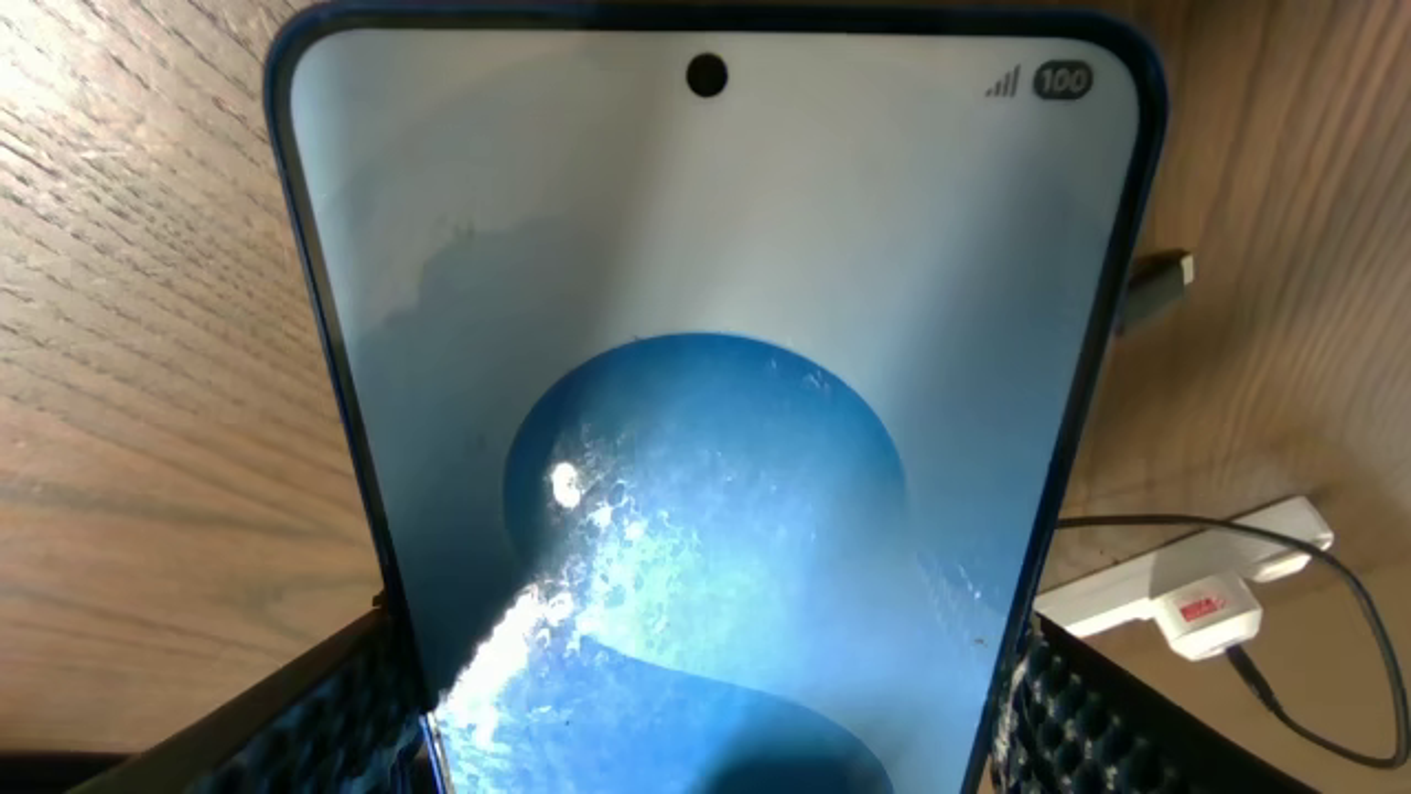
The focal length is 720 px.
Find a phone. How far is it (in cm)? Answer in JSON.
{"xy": [717, 241], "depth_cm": 6.5}
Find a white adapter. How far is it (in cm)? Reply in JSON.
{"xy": [1178, 587], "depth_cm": 40.4}
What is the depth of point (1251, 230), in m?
0.181
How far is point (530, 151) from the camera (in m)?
0.063
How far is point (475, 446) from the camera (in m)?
0.075
